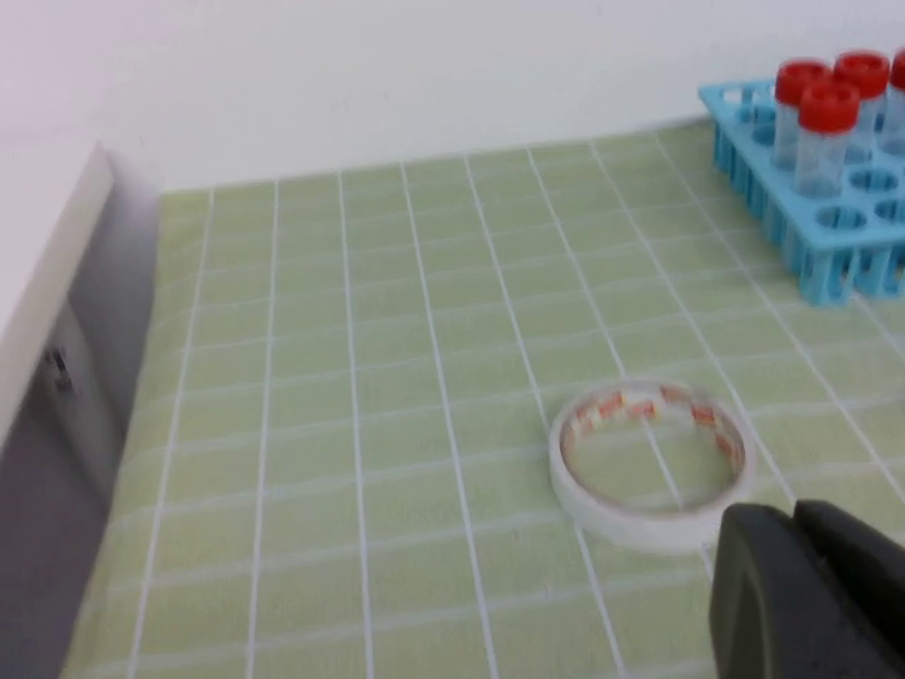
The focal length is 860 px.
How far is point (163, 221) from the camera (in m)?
0.683
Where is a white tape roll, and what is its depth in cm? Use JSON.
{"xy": [632, 399], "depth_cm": 46.3}
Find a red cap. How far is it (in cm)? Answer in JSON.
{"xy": [827, 109], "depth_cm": 48.4}
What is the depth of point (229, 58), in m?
0.658
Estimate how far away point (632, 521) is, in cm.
38.8
